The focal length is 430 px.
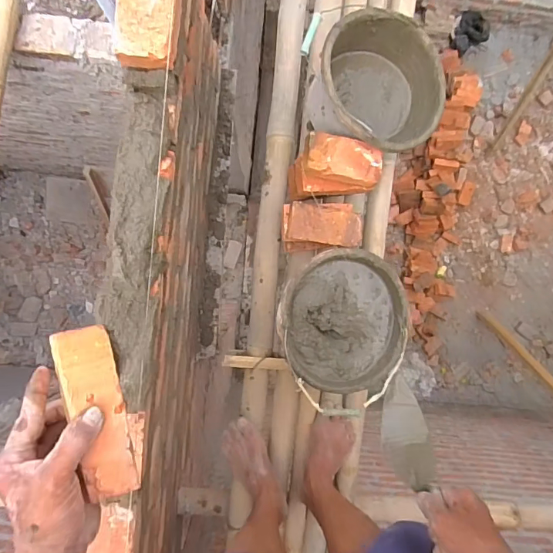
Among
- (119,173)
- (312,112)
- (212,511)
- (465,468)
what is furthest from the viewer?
(465,468)

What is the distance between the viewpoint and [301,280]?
0.894 m

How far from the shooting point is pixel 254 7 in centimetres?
240.5

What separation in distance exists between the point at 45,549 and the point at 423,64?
101.6cm

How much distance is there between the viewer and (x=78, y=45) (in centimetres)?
117.8

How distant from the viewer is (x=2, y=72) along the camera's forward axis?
3.712 feet

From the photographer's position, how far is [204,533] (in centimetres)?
147.6

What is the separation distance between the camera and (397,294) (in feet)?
2.943

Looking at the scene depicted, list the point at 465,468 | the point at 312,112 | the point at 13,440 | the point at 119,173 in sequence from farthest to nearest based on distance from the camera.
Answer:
the point at 465,468, the point at 312,112, the point at 119,173, the point at 13,440

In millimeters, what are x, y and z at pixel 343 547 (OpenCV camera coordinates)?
(122, 491, 774)

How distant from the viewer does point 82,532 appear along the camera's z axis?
1.245 ft

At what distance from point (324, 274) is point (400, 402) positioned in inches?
12.26

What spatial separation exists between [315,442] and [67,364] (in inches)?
33.25

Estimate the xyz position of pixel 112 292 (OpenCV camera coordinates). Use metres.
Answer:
(-0.242, 0.024, 0.639)

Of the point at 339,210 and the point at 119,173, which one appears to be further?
the point at 339,210

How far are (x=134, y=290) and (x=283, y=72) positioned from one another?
27.09 inches

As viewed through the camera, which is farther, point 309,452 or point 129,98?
point 309,452

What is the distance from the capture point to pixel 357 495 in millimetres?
1250

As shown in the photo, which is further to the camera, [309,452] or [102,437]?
[309,452]

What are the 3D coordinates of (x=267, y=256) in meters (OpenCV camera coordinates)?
(-0.022, -0.050, 1.078)

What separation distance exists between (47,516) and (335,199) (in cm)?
94.2

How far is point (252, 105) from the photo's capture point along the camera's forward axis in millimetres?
2697

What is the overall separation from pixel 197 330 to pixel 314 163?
56.2 centimetres
